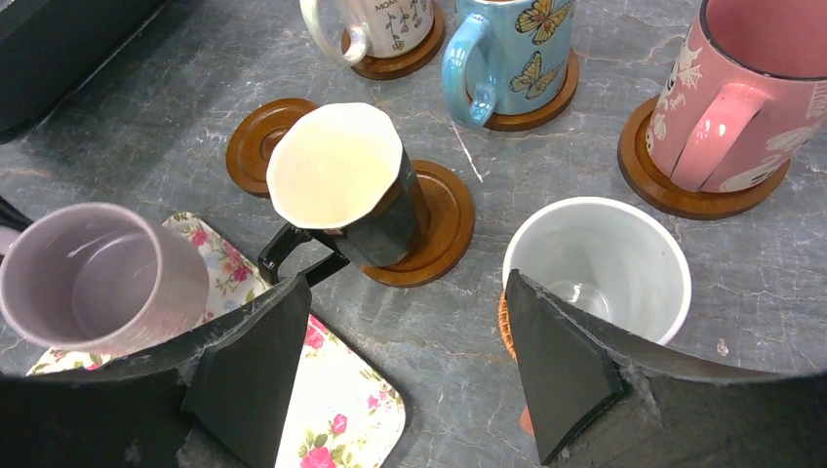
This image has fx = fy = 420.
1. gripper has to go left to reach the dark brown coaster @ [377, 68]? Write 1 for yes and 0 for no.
1
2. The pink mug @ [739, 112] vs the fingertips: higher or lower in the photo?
higher
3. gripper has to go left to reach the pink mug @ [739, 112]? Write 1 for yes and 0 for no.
0
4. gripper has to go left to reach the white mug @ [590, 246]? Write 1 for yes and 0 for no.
0
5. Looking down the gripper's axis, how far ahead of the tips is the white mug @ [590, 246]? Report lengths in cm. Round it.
about 7 centimetres
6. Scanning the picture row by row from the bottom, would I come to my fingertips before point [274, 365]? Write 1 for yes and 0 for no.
0
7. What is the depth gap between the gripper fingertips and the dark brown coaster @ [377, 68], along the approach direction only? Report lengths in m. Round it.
about 0.31 metres
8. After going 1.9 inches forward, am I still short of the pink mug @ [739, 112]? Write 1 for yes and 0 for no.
1
